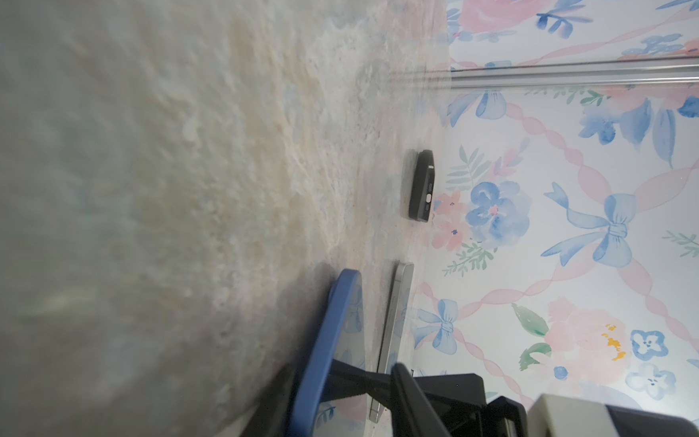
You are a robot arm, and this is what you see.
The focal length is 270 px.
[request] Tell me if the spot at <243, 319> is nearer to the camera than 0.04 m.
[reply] Nope
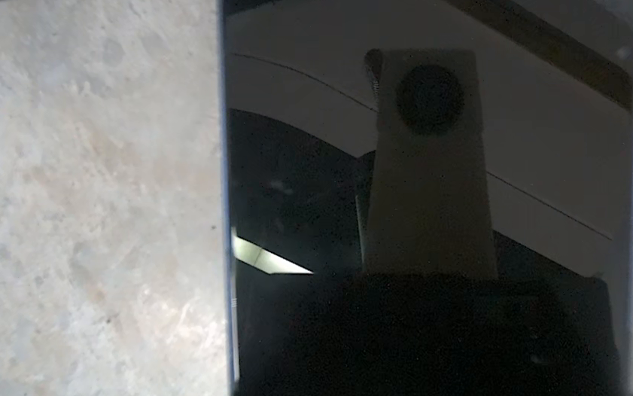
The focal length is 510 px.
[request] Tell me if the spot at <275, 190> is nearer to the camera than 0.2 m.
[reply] Yep
